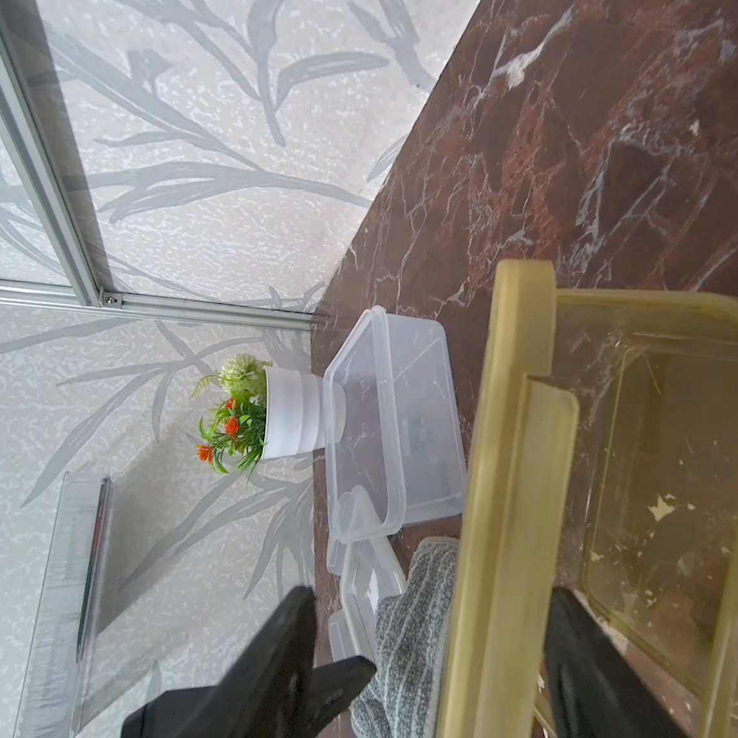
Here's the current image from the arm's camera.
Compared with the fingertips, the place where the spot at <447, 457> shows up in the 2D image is higher.
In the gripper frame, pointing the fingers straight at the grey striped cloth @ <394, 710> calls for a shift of 2.0 cm left and 22.1 cm down.
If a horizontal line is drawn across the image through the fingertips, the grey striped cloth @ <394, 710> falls below it.
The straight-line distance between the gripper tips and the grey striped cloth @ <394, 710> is 23.9 cm.
